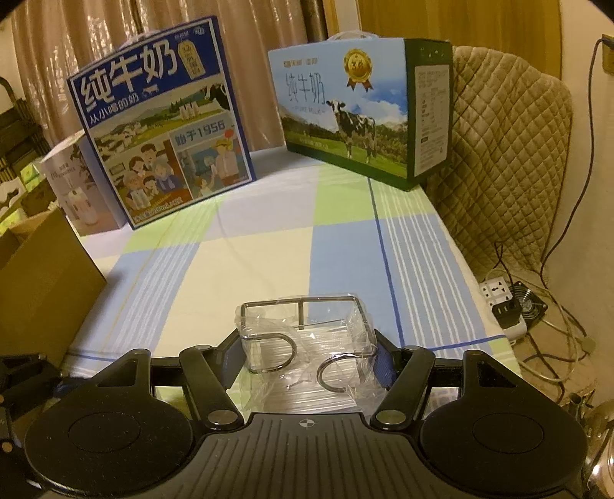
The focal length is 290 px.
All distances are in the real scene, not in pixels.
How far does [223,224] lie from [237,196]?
71 millimetres

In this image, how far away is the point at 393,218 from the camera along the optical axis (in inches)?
12.73

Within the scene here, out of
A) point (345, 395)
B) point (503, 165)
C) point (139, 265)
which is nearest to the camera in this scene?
point (345, 395)

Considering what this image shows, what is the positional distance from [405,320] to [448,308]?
0.135ft

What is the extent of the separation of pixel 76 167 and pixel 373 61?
46.3 cm

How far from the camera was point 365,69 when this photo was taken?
0.284m

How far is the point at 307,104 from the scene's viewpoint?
1.317 feet

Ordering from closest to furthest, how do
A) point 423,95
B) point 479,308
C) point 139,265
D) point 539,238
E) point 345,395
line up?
point 345,395 → point 479,308 → point 423,95 → point 139,265 → point 539,238

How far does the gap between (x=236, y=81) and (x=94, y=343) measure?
4.304 feet

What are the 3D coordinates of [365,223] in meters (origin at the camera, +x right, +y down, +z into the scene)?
(0.066, -0.048, 0.323)

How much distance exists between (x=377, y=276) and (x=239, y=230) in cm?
18.4

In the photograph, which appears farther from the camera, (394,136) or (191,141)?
(191,141)

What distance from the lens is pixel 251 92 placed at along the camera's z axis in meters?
1.162

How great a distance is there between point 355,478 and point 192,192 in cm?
44.6

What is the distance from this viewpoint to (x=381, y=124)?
32.2 centimetres

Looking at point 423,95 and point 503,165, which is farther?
point 503,165

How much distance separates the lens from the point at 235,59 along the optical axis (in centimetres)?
105.9

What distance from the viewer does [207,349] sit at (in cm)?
10.1

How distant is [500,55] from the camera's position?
1.116 ft

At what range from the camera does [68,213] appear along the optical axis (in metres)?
0.396

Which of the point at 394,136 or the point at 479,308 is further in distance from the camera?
the point at 394,136

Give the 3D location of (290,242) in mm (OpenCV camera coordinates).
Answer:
(-19, -25, 320)

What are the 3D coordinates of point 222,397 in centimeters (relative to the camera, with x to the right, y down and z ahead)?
(-2.2, 3.3, 6.5)
